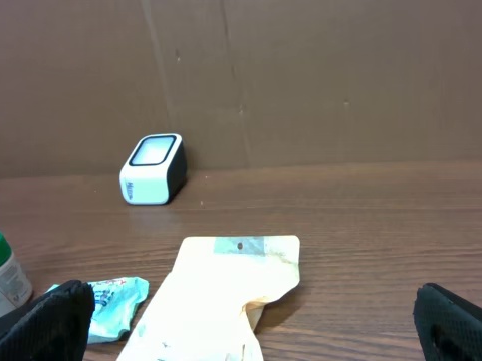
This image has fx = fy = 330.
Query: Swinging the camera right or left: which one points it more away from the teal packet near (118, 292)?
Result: Right.
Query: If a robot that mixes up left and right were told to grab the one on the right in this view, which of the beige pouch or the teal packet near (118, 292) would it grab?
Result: The teal packet.
